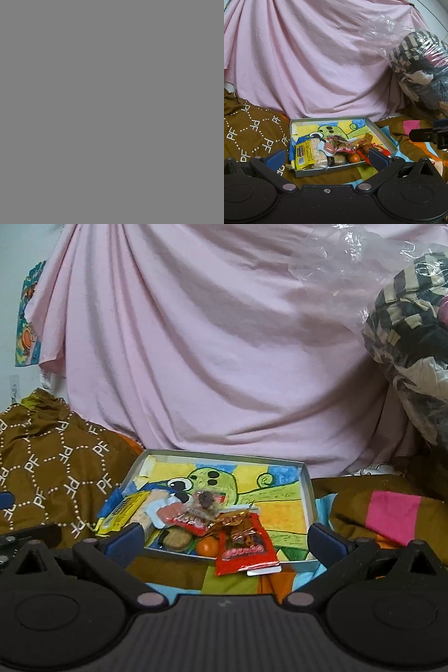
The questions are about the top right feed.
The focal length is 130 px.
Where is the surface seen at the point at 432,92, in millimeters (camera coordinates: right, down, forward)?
(401, -87, 420)

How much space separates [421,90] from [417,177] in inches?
21.01

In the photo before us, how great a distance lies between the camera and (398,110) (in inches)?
25.99

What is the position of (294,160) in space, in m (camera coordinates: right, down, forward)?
(-0.110, 0.128, 0.312)

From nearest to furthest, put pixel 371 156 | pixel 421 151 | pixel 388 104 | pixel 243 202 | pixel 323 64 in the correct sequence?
1. pixel 243 202
2. pixel 371 156
3. pixel 421 151
4. pixel 323 64
5. pixel 388 104

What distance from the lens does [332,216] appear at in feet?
0.127

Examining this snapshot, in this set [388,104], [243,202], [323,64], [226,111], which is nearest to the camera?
[243,202]

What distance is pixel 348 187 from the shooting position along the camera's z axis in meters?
0.059

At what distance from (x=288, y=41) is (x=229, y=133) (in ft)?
1.375

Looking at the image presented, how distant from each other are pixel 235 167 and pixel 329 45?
54.9 centimetres

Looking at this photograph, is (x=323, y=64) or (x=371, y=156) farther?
(x=323, y=64)

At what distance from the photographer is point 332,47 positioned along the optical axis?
51.0cm

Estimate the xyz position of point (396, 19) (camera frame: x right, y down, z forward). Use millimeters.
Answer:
(380, -567, 574)

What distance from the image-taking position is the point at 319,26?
1.517ft

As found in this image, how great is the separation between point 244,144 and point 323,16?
605 millimetres

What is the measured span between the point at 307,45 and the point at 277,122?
1.100ft

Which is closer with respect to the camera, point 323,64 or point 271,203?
point 271,203

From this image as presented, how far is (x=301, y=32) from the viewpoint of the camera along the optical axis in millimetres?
452

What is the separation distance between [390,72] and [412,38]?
26.5 centimetres

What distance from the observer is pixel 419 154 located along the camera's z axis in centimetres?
37.9

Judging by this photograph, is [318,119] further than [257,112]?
Yes

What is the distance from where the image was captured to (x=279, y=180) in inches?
2.41

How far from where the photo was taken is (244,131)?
0.890 feet
